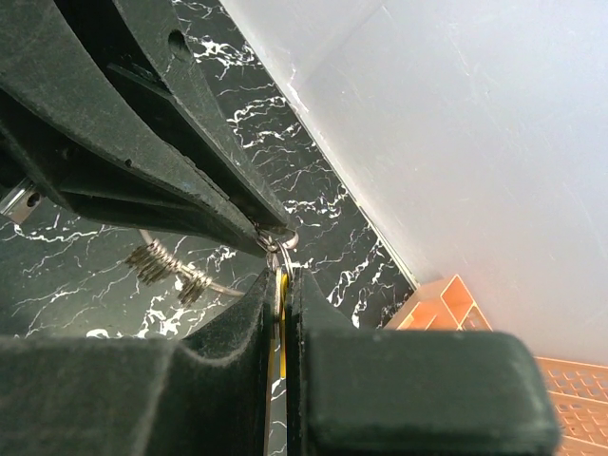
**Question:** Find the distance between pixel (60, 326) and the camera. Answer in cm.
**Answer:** Somewhere near 38.4cm.

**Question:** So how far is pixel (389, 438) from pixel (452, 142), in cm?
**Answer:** Approximately 65.6cm.

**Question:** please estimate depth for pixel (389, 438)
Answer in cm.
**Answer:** It's about 2.9cm away.

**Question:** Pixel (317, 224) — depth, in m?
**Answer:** Depth: 0.654m.

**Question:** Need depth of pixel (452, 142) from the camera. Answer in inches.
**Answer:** 24.3in or so.

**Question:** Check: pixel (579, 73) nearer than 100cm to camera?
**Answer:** Yes.

